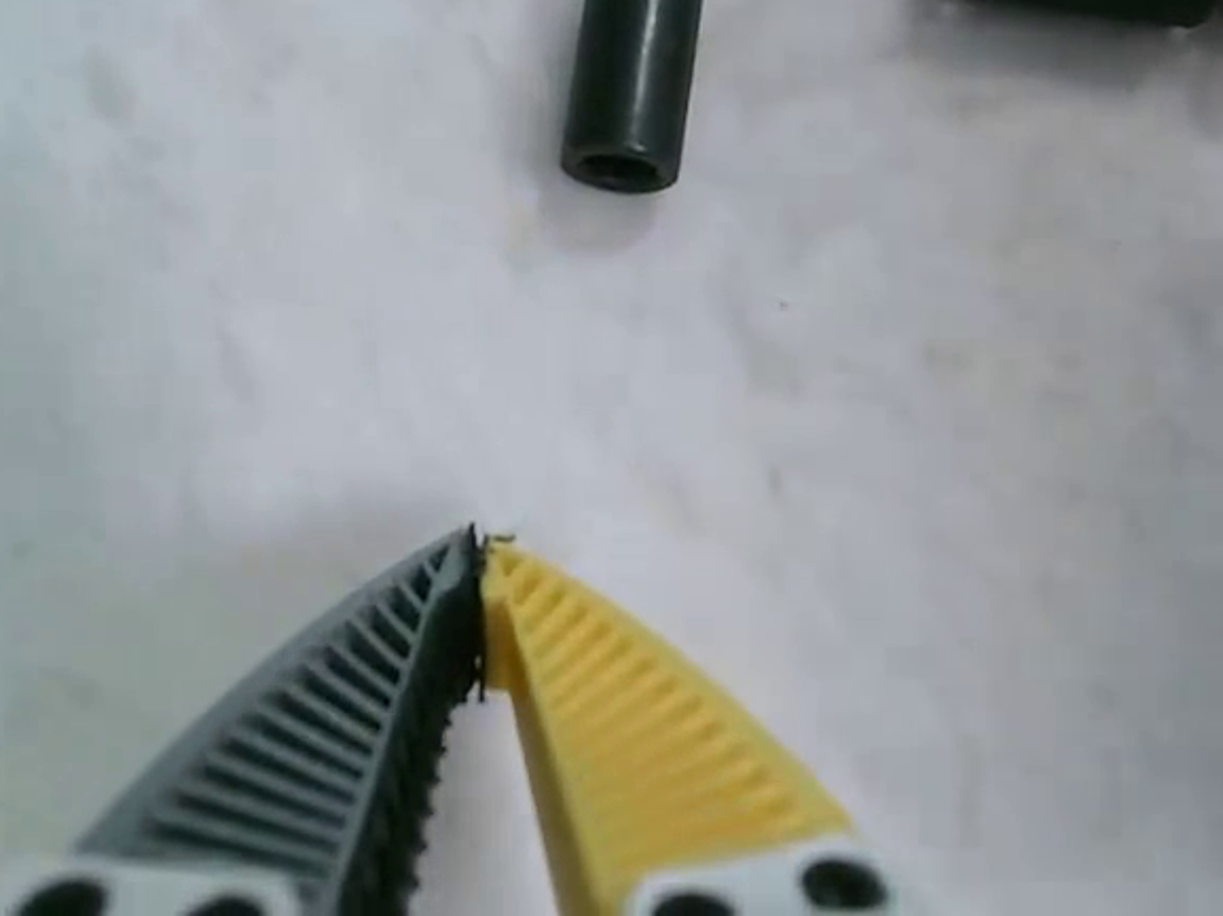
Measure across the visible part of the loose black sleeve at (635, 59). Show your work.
Actual span ≈ 1.7 cm
Edges: (577, 51), (692, 67)
Apparent span = √((692 − 577)² + (67 − 51)²) = 116 px
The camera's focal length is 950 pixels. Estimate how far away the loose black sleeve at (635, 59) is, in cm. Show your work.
Depth = focal length × actual span / apparent span = 950 × 1.7 / 116 = 13.9 cm
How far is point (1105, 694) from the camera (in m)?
0.130
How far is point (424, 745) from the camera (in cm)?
9.9
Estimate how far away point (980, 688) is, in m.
0.132
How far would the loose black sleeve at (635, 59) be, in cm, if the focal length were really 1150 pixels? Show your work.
Depth = focal length × actual span / apparent span = 1150 × 1.7 / 116 = 16.9 cm
